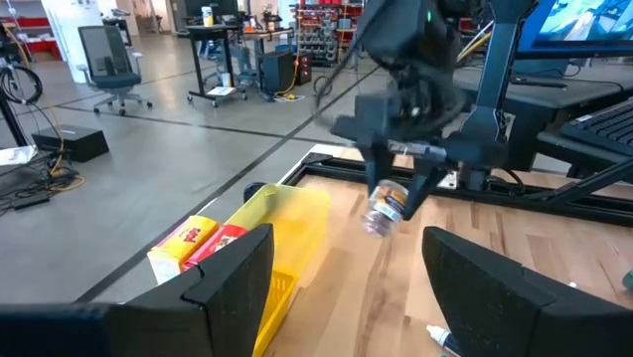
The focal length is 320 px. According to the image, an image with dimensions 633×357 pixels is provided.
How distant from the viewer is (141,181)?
2506 mm

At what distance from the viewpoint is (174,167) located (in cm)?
270.3

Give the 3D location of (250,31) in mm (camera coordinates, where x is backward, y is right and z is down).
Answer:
(-4282, -869, -1951)

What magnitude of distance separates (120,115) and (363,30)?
14.370 ft

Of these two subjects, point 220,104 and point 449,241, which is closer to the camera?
point 449,241

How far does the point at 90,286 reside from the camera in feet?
5.205

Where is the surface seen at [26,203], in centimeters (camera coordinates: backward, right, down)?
(-221.2, -199.8, 17.1)

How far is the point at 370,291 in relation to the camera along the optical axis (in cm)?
44.2

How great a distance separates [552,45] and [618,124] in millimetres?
248

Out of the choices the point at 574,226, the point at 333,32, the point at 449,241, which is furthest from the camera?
the point at 333,32

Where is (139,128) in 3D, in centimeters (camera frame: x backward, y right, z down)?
(-350.5, -192.3, -54.0)

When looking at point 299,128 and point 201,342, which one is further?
point 299,128

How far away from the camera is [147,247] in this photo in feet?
6.047

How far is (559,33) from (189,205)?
211.7 centimetres

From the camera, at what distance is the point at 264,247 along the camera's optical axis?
0.304 ft

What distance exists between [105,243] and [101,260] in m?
0.154

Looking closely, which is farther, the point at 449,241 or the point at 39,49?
the point at 39,49

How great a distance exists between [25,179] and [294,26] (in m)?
4.048

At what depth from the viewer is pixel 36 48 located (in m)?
5.661

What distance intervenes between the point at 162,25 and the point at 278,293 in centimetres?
671.4

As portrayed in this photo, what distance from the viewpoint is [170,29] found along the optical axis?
5.902m

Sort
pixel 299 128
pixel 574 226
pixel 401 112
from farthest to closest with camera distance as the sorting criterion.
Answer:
pixel 299 128, pixel 574 226, pixel 401 112

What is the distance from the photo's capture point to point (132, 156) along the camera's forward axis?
2905 millimetres
